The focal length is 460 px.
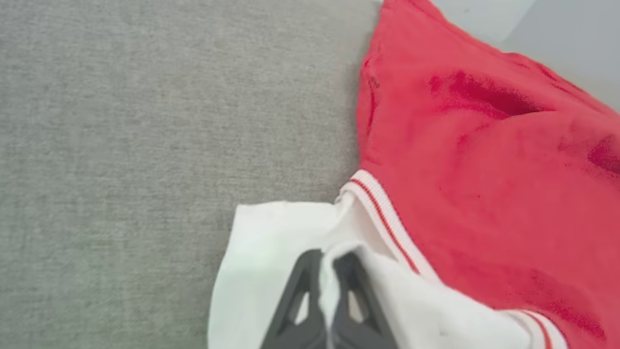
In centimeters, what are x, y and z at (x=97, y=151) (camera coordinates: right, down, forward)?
(-7.5, -0.8, 16.9)

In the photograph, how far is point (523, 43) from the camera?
0.793 m

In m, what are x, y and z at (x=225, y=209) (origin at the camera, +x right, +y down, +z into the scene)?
(-0.031, 0.013, 0.172)

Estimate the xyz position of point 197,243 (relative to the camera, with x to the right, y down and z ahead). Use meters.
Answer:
(-0.039, 0.024, 0.159)

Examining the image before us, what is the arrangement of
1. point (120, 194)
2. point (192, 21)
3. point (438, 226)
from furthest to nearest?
point (192, 21)
point (438, 226)
point (120, 194)

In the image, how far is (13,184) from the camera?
0.149 m

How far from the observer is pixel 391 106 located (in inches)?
9.63

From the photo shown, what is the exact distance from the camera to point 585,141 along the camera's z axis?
29.4 cm

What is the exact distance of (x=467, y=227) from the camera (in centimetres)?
20.2

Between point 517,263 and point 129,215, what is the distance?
6.40 inches

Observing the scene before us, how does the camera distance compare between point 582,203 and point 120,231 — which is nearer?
point 120,231

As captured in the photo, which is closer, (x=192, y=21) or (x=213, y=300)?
(x=213, y=300)

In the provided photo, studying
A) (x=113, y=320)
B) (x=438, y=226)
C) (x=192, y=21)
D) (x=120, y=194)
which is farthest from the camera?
(x=192, y=21)

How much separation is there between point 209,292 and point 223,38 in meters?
0.144

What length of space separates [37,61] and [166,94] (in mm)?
49

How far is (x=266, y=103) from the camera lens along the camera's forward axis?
0.724ft

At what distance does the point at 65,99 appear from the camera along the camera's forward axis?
0.587 ft

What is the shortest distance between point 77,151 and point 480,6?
65.0cm

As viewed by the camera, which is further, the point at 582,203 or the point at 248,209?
the point at 582,203

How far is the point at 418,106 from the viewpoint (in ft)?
0.855

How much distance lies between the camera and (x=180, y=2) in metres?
0.254

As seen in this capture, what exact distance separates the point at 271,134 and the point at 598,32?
849 millimetres

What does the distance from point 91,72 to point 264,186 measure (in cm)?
8.3
